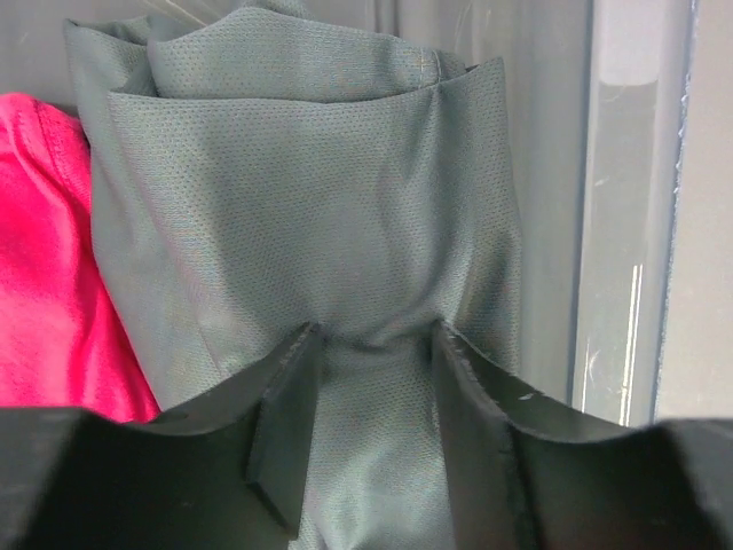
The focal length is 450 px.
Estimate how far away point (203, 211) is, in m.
0.116
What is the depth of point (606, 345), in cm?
17.9
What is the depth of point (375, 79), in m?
0.132
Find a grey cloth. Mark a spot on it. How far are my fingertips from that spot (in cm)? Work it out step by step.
Where the fingertips would meet: at (375, 333), depth ≈ 14.9 cm
Grey cloth: at (296, 169), depth ≈ 12.4 cm
Ahead = object depth - fingertip depth = 12.4 - 14.9 = -2.5 cm
Right of the fingertips ≈ -2.2 cm
Down from the fingertips ≈ -4.9 cm
Total distance = √(ahead² + right² + down²) = √((-2.5)² + (-2.2)² + (-4.9)²) = 5.9 cm
